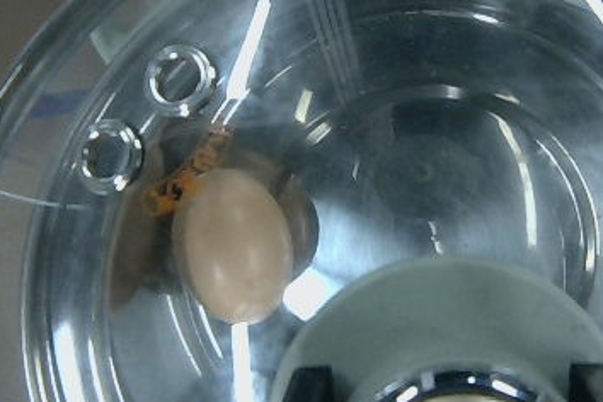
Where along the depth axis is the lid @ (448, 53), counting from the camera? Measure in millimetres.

273 millimetres

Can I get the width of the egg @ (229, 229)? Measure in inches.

1.7 inches

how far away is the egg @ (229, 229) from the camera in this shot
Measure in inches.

11.0 inches

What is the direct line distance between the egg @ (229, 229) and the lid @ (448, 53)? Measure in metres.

0.099 metres

